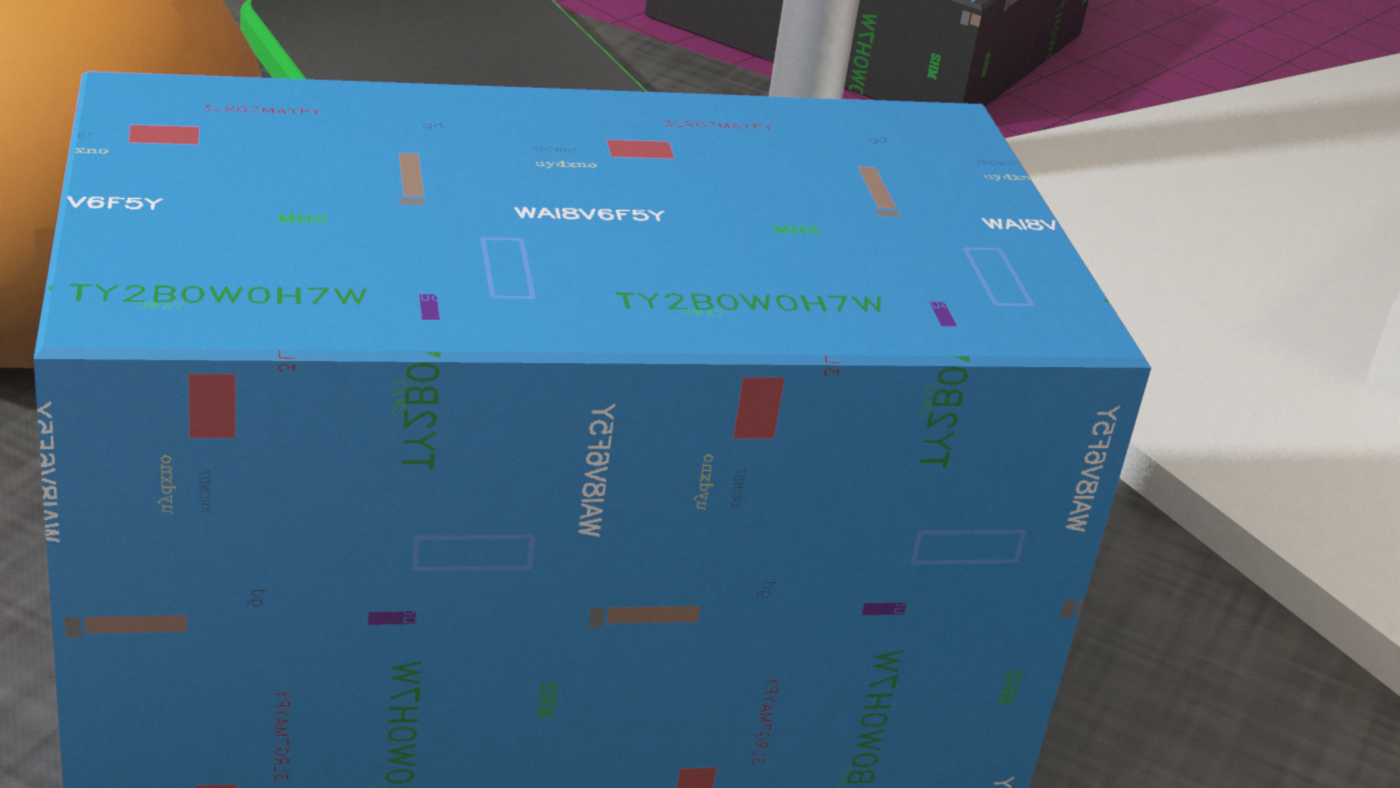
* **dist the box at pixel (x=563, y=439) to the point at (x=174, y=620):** 2 in
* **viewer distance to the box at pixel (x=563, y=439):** 9 in
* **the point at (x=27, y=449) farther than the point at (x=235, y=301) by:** 4 in
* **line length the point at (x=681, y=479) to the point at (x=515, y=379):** 1 in
